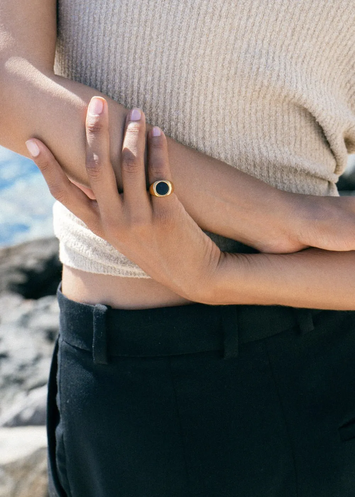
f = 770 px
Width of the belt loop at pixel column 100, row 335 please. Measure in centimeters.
Approximately 1.3 centimeters
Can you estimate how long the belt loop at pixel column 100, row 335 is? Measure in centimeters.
Approximately 5.4 centimeters
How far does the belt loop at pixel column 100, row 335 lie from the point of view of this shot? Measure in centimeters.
Approximately 69.6 centimeters
